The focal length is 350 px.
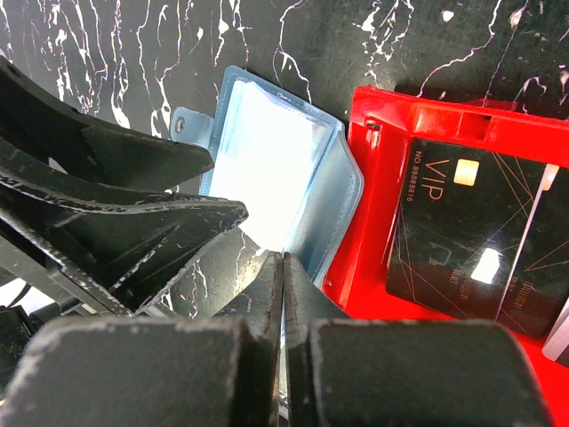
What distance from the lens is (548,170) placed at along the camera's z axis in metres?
0.140

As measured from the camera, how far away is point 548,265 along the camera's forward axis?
14.8cm

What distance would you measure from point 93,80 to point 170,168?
16.5 cm

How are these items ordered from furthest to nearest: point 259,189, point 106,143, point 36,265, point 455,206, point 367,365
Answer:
point 259,189, point 106,143, point 455,206, point 36,265, point 367,365

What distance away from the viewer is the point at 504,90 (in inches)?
5.92

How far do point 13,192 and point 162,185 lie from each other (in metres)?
0.109

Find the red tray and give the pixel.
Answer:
(364, 178)

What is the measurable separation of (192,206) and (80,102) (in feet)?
0.829

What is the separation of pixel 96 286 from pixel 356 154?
0.410 feet

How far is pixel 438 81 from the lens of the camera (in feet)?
0.535

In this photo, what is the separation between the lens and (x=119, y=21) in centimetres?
27.1

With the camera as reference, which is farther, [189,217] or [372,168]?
[189,217]

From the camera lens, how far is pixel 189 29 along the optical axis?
0.774 feet

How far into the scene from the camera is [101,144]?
19.3 centimetres

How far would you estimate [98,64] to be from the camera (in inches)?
11.91

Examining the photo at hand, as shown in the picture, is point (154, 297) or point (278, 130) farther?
point (278, 130)

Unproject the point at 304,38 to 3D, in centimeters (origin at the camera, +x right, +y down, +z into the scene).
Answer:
(0.9, -10.0, 19.3)

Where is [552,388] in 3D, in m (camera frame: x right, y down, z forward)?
(0.118, 0.076, 0.153)
